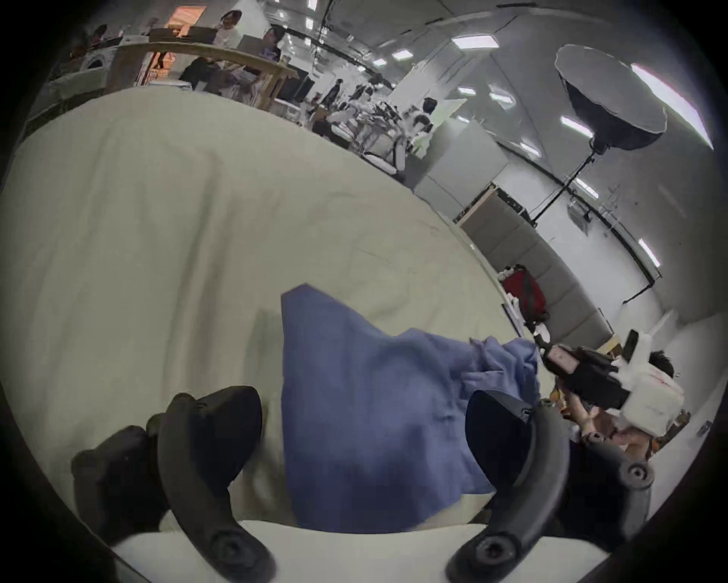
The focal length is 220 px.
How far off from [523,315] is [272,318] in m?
1.017

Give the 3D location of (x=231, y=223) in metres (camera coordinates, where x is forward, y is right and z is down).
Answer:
(0.174, -0.128, -0.066)

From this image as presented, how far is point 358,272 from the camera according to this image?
24.9 cm

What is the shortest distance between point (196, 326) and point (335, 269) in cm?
14.8

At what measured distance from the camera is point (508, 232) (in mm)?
1056

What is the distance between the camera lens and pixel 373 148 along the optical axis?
3.176 metres

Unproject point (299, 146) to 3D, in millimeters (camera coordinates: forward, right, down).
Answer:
(476, -175, -390)

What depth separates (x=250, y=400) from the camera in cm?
7.9

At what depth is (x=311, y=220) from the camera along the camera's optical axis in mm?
261

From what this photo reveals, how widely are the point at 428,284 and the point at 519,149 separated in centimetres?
907.3

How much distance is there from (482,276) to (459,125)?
10.492 ft

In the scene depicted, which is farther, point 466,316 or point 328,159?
point 328,159

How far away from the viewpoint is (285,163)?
0.343 meters

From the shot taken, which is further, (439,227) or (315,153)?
(439,227)

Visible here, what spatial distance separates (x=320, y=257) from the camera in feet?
0.733

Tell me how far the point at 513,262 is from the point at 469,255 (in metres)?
0.412

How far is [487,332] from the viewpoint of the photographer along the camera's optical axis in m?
0.402

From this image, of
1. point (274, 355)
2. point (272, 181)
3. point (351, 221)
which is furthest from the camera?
point (351, 221)

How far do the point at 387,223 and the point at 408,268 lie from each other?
13.9 cm

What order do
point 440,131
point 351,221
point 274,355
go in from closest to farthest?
1. point 274,355
2. point 351,221
3. point 440,131

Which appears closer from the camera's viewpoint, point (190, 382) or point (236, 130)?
point (190, 382)

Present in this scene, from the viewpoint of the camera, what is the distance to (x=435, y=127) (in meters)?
2.803

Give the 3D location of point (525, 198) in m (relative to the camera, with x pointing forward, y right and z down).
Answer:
(5.229, 5.120, -2.994)
